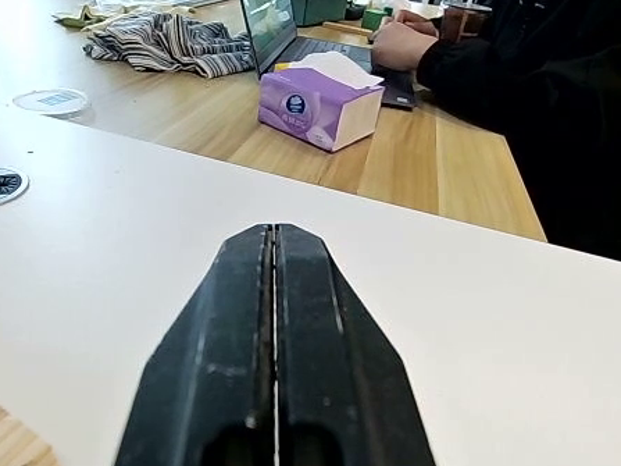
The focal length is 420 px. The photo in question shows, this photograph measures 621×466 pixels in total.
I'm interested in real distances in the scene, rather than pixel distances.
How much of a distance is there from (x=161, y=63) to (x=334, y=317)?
0.678 meters

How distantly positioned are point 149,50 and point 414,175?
17.79 inches

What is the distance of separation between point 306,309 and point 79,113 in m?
0.514

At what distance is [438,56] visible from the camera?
2.252 feet

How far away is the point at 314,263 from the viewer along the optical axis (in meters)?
0.076

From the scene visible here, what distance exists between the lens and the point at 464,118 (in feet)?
2.219

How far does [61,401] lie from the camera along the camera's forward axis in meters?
0.187

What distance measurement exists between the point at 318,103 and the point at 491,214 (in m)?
0.214

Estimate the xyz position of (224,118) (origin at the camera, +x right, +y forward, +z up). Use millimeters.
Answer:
(-111, 530, 147)

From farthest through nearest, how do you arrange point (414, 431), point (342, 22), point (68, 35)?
point (342, 22) > point (68, 35) > point (414, 431)

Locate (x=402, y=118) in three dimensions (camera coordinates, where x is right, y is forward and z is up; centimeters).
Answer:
(13.3, 63.2, 16.8)

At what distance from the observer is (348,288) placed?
72mm

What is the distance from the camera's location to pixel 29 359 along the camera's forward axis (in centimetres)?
20.1

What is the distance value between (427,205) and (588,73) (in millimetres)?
320

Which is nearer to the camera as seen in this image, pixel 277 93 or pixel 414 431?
pixel 414 431

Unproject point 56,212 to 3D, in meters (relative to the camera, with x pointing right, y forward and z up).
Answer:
(-0.190, 0.299, 0.016)

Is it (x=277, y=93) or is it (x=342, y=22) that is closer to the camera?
(x=277, y=93)

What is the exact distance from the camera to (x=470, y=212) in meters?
0.436

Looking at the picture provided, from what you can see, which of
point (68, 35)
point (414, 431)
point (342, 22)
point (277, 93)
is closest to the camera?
point (414, 431)

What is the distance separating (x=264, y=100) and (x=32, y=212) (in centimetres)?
29.9

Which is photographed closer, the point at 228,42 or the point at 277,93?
the point at 277,93

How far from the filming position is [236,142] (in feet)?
1.582

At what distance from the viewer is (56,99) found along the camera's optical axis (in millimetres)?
491
